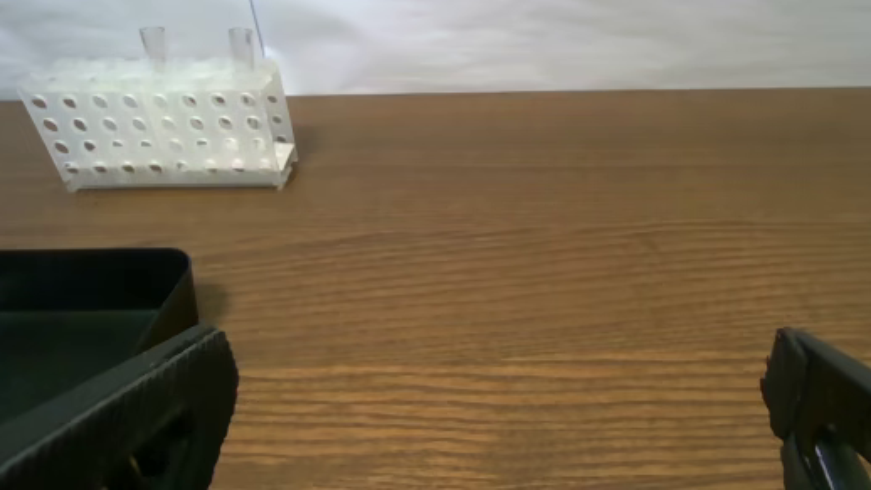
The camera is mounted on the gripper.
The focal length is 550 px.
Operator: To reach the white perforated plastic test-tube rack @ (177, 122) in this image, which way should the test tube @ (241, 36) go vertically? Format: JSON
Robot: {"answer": "down"}
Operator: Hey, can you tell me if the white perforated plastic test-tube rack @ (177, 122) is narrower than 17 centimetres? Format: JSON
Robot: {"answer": true}
